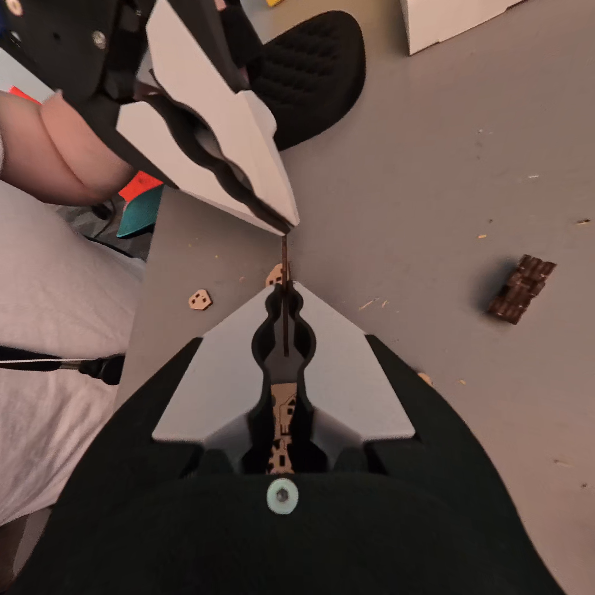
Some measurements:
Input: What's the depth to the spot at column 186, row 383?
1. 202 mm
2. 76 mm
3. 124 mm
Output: 2
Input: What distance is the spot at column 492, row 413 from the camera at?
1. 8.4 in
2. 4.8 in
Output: 2
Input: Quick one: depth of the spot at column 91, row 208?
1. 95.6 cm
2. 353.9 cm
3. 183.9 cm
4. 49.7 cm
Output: 3
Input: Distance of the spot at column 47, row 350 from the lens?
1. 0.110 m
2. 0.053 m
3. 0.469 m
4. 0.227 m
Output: 4
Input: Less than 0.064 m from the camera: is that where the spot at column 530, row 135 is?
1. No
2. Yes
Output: 1
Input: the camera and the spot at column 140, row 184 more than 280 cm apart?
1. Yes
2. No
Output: 2
